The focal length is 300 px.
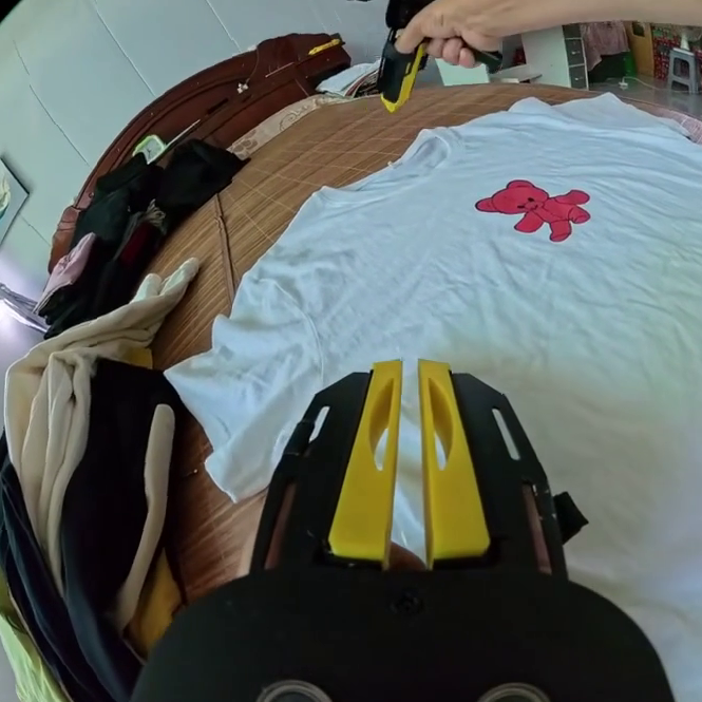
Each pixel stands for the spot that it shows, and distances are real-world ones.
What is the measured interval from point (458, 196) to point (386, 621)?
0.390 meters

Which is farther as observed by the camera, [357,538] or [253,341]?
[253,341]

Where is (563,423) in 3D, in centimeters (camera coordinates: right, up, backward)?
(12.4, -4.2, -14.2)

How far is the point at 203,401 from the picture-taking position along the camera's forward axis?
31.4 cm

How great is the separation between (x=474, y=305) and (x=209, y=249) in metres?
0.678

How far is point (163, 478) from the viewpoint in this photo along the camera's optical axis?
0.267 meters

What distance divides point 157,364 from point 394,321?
464mm

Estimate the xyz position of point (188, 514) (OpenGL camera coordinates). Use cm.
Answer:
(-17.9, -16.5, -26.4)

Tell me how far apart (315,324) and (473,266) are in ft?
0.526

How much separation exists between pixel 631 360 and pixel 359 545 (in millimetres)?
198

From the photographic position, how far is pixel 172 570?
0.227 meters

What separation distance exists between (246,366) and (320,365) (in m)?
0.097

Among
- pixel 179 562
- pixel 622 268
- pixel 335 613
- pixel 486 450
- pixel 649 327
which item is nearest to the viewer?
pixel 335 613

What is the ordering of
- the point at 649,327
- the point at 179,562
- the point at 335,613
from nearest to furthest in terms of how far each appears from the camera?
1. the point at 335,613
2. the point at 649,327
3. the point at 179,562

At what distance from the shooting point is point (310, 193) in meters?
0.560

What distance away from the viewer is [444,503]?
64 mm

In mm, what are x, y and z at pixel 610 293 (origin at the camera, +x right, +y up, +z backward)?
(192, 47, -166)

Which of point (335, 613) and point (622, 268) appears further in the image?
point (622, 268)

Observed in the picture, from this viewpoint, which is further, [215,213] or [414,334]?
[215,213]

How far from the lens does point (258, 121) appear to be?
1.533m

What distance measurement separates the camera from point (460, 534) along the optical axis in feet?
0.186

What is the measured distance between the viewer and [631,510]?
0.308ft

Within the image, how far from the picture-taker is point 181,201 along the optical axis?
1221 mm
